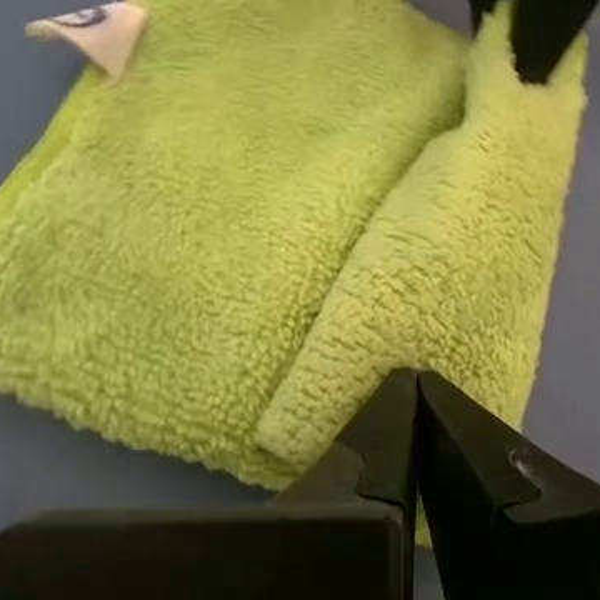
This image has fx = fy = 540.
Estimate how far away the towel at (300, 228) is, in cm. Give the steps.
Physical size ≈ 12.7 cm
Endpoints: (11, 176), (550, 274)
Size in the image = √((550 - 11)² + (274 - 176)²) = 548 px
Distance = focal length × physical size / size in the image = 540 × 12.7 / 548 = 12.5 cm
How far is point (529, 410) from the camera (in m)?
0.15
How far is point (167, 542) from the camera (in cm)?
3.5
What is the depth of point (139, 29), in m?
0.14
